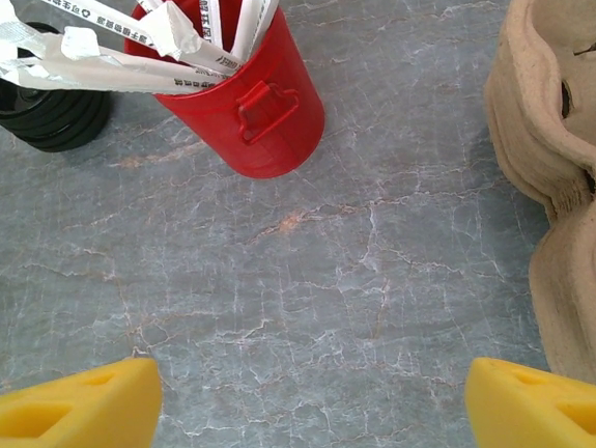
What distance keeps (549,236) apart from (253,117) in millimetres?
169

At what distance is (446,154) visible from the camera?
0.921ft

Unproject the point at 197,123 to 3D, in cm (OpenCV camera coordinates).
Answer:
(-6.0, -6.0, 24.3)

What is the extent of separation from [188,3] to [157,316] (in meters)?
0.221

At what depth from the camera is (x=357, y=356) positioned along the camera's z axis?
0.261m

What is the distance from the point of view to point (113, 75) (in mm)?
152

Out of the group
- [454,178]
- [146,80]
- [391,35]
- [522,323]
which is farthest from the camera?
[391,35]

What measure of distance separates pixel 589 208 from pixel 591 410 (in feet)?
0.369

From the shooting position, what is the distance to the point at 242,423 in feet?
0.889

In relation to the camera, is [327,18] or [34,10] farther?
[34,10]

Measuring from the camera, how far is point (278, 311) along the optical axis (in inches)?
11.24

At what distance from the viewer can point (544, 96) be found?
0.545ft

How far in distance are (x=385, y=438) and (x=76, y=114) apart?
341mm

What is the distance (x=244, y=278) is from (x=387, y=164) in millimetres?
134

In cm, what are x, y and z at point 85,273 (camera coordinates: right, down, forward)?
(-17.9, 4.1, 34.5)

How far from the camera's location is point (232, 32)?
275 millimetres

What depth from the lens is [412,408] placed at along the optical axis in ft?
0.797

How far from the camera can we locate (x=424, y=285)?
0.855ft

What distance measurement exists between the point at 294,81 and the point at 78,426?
0.722 feet

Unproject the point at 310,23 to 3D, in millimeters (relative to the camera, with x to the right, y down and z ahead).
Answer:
(11, -174, 349)

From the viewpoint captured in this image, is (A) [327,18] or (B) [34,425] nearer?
(B) [34,425]

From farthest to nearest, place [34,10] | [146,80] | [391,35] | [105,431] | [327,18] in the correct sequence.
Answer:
[34,10] → [327,18] → [391,35] → [146,80] → [105,431]

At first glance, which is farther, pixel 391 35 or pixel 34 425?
pixel 391 35
